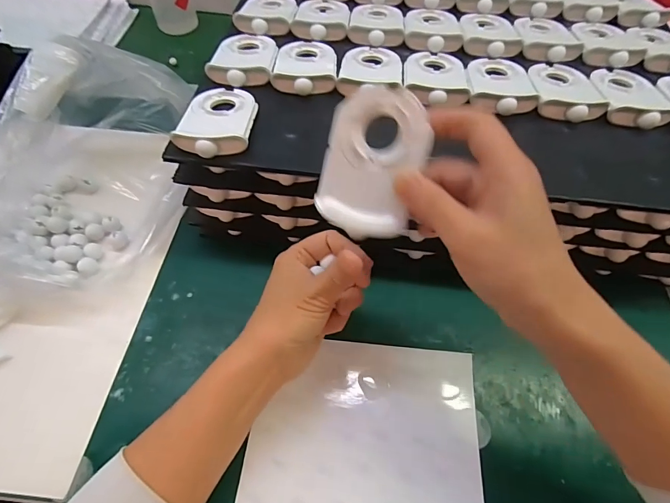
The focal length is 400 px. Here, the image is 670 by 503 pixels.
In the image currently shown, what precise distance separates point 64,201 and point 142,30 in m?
0.388

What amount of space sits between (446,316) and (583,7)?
386 millimetres

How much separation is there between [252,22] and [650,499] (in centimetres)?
49.8

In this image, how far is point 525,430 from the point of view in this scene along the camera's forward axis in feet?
1.009

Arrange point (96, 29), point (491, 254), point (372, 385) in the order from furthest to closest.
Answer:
point (96, 29)
point (372, 385)
point (491, 254)

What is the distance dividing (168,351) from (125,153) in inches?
10.37

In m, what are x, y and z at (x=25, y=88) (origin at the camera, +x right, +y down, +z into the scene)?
(-0.260, -0.137, 0.339)

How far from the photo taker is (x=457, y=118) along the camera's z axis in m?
0.228

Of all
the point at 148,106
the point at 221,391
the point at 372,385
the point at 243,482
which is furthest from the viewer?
the point at 148,106

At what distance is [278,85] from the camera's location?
363 mm

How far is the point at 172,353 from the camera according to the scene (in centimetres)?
33.8

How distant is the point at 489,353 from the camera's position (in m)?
0.342

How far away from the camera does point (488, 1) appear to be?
0.441 metres

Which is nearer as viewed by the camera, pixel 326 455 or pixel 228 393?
pixel 228 393

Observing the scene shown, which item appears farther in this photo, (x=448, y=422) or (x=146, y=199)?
(x=146, y=199)

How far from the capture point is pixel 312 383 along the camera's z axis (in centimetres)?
32.6

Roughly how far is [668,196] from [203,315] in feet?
1.281

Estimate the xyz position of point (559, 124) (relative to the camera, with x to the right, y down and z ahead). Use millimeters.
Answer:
(197, -111, 344)

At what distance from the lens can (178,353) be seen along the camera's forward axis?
1.113 ft

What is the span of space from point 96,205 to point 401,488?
0.401 meters

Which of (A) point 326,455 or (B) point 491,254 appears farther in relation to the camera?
(A) point 326,455

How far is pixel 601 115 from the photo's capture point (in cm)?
34.2

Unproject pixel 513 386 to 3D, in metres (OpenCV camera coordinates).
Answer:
(0.149, 0.112, 0.326)
